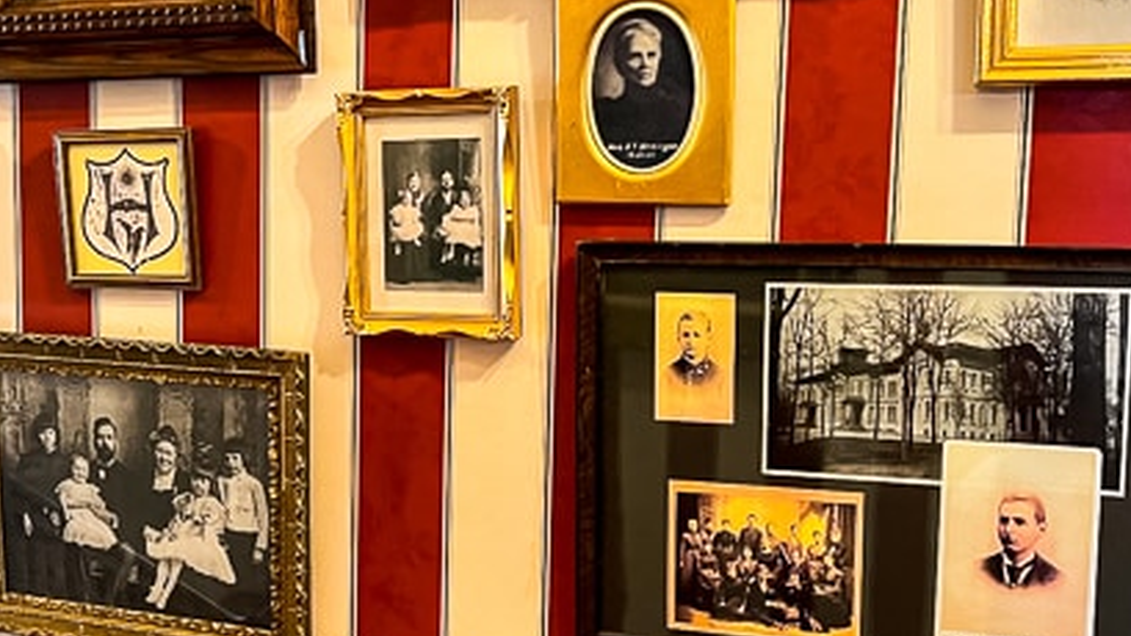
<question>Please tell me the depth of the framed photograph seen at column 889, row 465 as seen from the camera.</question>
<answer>That's 1198 millimetres.</answer>
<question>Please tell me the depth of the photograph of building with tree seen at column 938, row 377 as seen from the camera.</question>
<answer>That's 1175 millimetres.</answer>
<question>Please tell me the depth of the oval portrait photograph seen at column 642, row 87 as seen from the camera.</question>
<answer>That's 1219 millimetres.</answer>
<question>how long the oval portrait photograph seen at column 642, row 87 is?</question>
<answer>Probably 121 millimetres.</answer>
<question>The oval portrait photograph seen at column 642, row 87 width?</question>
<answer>Around 81 millimetres across.</answer>
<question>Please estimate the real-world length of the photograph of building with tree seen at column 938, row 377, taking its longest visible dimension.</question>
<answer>Probably 251 millimetres.</answer>
